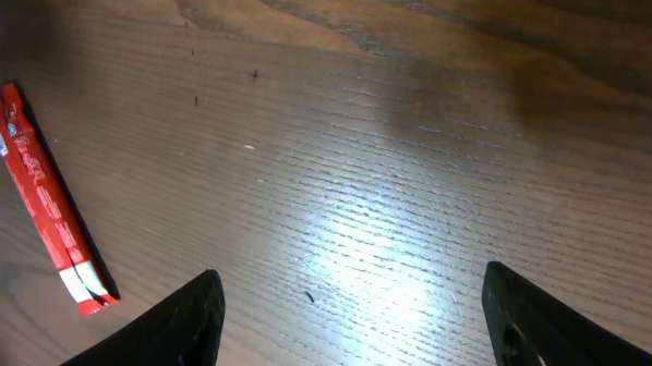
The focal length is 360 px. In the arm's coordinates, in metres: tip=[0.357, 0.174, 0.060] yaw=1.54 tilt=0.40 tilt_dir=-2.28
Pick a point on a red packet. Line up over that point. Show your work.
Red packet: at (47, 203)
Going straight down, the gripper lands at: (395, 219)
Offset right in the picture ≈ -0.224 m
Offset up in the picture ≈ -0.012 m (measured parallel to the ground, though from here the point appears above the landing spot)
Picture right, in the arm's axes = (cos(yaw), sin(yaw)) = (cos(1.54), sin(1.54)) = (0.031, 1.000)
Picture up, in the arm's axes = (-sin(yaw), cos(yaw)) = (-1.000, 0.031)
Move = offset right · picture right + offset up · picture up = -0.224 · (0.031, 1.000) + (-0.012) · (-1.000, 0.031) = (0.005, -0.224) m
Goal = tip + move = (0.357, 0.174) + (0.005, -0.224) = (0.362, -0.050) m
Length of the move = √(0.005² + (-0.224)²) = 0.224 m
Already lined up (within 0.02 m)? 0.224 ≥ 0.02, so no
